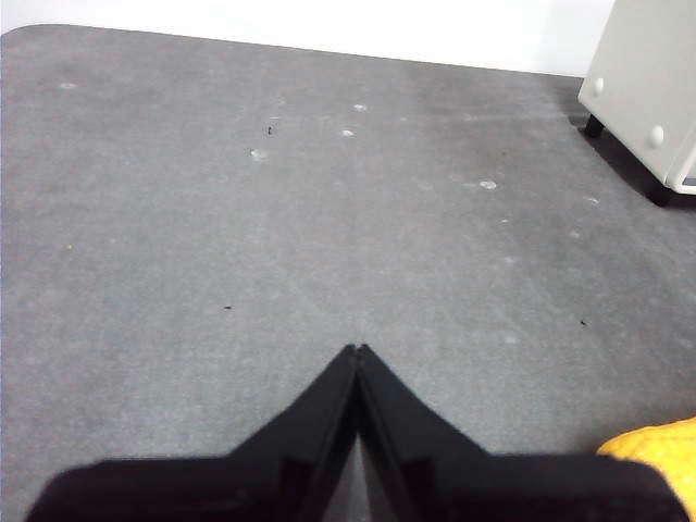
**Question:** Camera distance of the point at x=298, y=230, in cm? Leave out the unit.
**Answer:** 35.4

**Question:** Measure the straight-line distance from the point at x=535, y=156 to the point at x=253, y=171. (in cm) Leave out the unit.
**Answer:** 28.3

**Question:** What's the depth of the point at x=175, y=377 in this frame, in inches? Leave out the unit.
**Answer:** 9.6

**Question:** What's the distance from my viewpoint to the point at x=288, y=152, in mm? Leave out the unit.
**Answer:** 445

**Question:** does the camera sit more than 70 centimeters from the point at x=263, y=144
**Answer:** Nope.

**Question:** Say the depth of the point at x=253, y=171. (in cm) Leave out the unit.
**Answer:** 41.1

